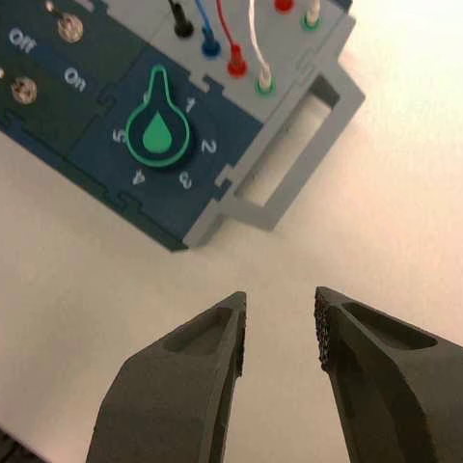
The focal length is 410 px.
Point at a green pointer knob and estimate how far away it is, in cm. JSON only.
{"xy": [156, 129], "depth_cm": 26.2}
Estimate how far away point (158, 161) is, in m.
0.262
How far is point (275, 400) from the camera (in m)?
0.368
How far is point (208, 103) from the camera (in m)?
0.284
